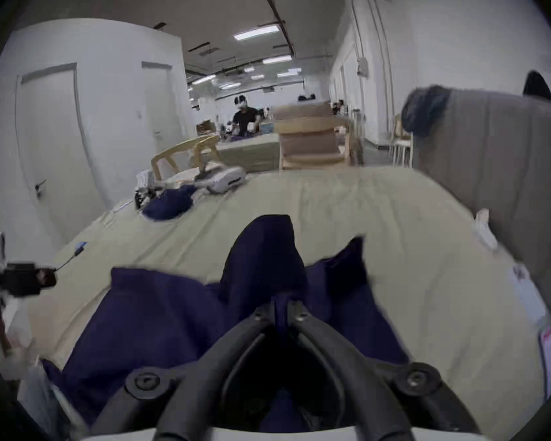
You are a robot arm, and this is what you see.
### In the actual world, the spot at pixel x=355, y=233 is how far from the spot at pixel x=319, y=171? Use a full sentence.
Going straight from the spot at pixel x=355, y=233 to the spot at pixel x=319, y=171 covers 0.51 m.

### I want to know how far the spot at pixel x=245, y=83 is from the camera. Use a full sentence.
Judging by eye, the spot at pixel x=245, y=83 is 6.24 m from the camera.

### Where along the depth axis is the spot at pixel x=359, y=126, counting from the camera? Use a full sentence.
The depth of the spot at pixel x=359, y=126 is 3.85 m.

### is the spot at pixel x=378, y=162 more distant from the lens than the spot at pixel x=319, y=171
Yes.

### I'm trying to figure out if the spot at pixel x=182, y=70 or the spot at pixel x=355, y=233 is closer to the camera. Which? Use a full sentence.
Of the spot at pixel x=182, y=70 and the spot at pixel x=355, y=233, the lower depth value goes to the spot at pixel x=355, y=233.

